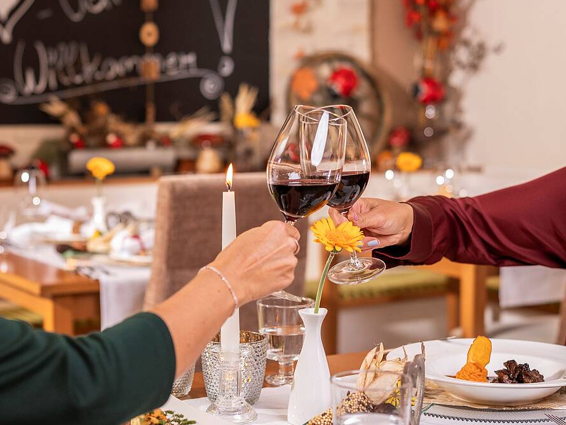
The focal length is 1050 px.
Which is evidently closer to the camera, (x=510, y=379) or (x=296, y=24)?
(x=510, y=379)

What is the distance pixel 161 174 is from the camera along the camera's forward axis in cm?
519

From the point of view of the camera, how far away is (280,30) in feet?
18.8

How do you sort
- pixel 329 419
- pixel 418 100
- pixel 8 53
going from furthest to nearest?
pixel 418 100
pixel 8 53
pixel 329 419

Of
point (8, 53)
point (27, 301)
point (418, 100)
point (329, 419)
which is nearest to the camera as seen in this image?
point (329, 419)

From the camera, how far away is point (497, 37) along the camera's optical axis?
5.91m

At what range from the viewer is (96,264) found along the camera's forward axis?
308cm

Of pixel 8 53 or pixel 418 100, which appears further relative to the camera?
pixel 418 100

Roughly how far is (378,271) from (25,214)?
2.28m

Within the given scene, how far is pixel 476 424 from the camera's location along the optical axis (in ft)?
4.55

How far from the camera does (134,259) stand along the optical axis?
310 cm

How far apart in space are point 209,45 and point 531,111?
5.85ft

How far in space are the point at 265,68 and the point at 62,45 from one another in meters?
1.16

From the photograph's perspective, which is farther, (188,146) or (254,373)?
(188,146)

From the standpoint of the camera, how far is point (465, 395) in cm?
145

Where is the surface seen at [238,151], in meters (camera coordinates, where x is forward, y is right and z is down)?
(5.45, -0.23, -0.32)

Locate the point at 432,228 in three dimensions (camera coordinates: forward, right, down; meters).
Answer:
(1.88, 0.27, 0.03)

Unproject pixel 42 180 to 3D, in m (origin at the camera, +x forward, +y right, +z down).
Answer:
(3.55, -0.82, -0.11)

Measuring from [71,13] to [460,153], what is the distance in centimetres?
245

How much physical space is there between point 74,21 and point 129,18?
298mm

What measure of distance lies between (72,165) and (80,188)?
13 centimetres

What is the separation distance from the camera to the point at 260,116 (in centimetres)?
571

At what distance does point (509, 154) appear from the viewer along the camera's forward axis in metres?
5.87
